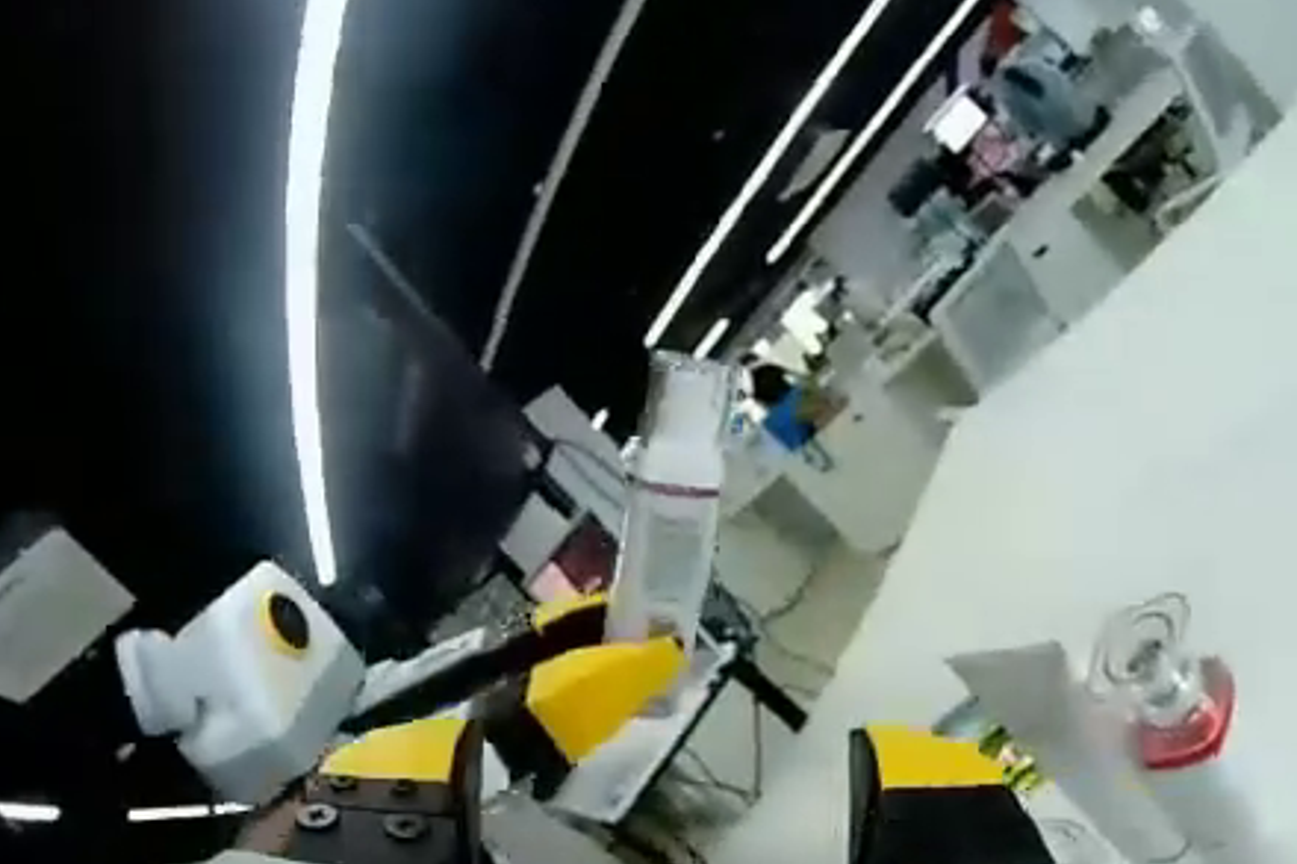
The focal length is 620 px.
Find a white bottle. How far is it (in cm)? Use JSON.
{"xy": [673, 496], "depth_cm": 18.7}
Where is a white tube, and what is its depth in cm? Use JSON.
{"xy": [1030, 723], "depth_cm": 17.8}
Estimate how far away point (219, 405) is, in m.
2.456
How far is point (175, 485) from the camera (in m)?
2.506
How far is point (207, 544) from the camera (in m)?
2.975
